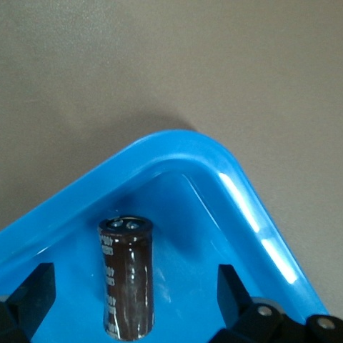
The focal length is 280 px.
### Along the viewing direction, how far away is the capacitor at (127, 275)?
0.137 meters

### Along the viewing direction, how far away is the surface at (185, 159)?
0.132 meters

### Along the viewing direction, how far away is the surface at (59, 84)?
0.149 meters

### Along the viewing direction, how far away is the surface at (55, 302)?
0.166 meters

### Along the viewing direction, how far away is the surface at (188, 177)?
0.158 meters

